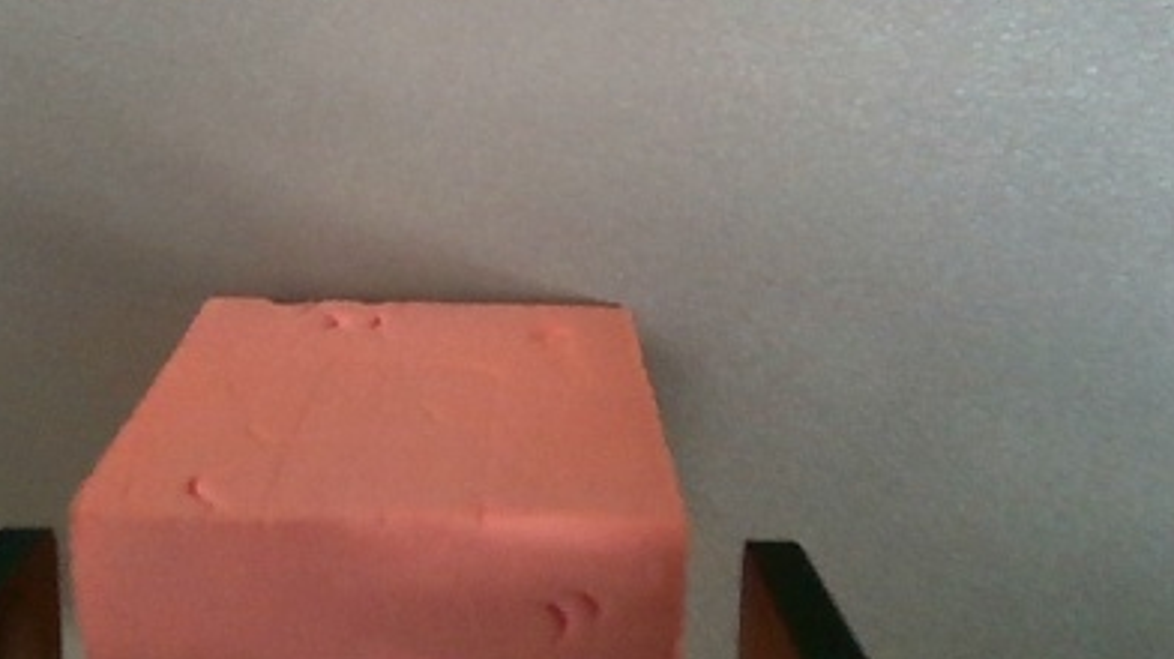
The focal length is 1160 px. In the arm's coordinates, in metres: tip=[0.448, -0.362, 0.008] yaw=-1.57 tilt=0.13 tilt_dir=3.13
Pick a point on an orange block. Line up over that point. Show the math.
Orange block: pixel (381, 537)
Spot straight below the gripper: (400, 598)
Offset right in the image ≈ 0.002 m
Offset up in the image ≈ 0.036 m
Image right, in the arm's axes = (cos(yaw), sin(yaw)) = (cos(-1.57), sin(-1.57)) = (0.001, -1.000)
Image up, in the arm's axes = (-sin(yaw), cos(yaw)) = (1.000, 0.001)
Move = offset right · image right + offset up · image up = 0.002 · (0.001, -1.000) + 0.036 · (1.000, 0.001) = (0.036, -0.002) m
New position = tip + move = (0.448, -0.362) + (0.036, -0.002) = (0.484, -0.364) m
Length of the move = √(0.036² + (-0.002)²) = 0.036 m
Lined up before moving (within 0.02 m)? 0.036 ≥ 0.02, so no
